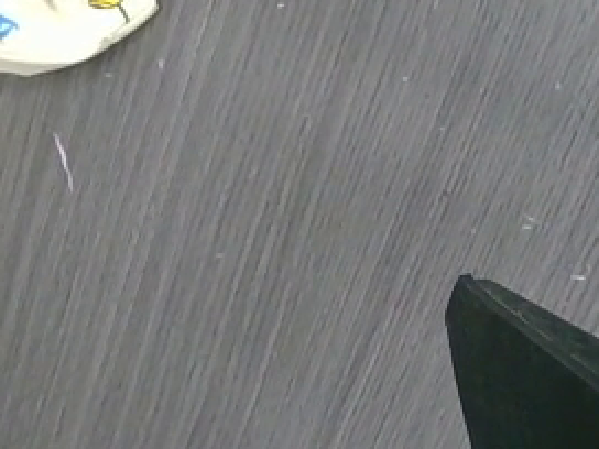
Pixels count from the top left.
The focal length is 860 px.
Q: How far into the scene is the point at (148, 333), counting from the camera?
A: 0.348m, roughly.
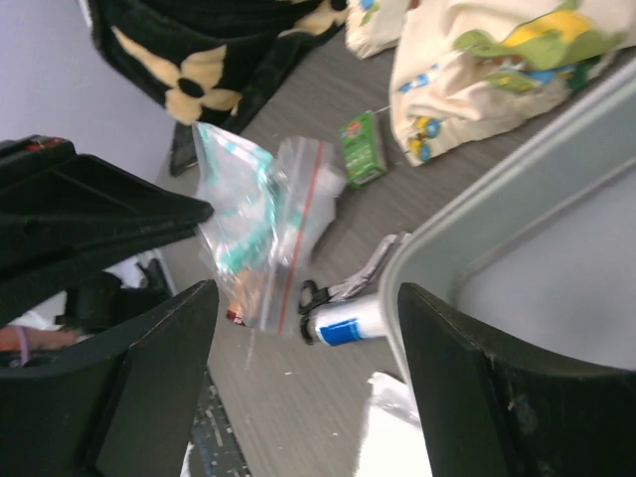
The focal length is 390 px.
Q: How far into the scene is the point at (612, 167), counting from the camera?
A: 0.211m, roughly.
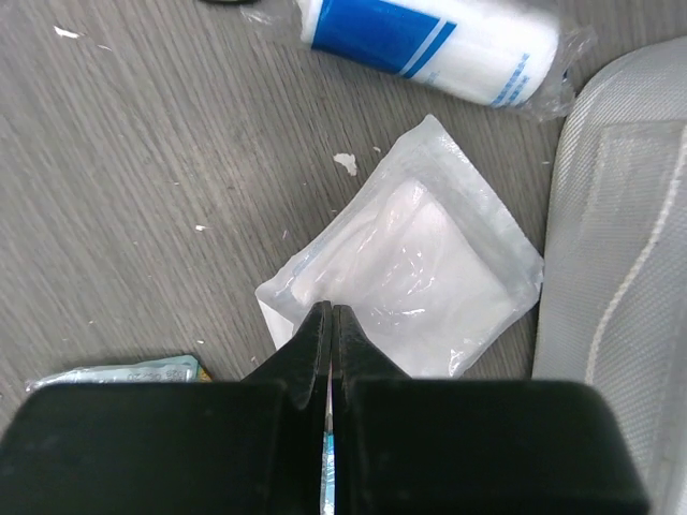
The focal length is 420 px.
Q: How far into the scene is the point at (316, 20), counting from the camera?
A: 0.125m, roughly.
